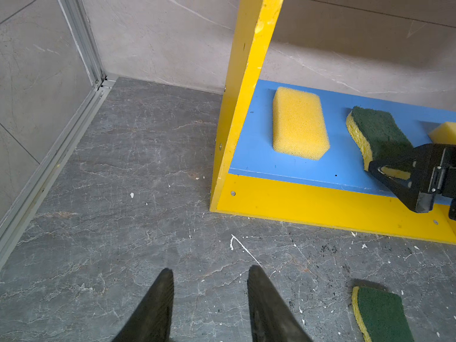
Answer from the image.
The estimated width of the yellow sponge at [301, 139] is 7.5 centimeters.
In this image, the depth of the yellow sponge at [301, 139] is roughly 26.9 centimeters.
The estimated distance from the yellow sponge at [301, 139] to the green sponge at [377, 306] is 27.6 centimeters.
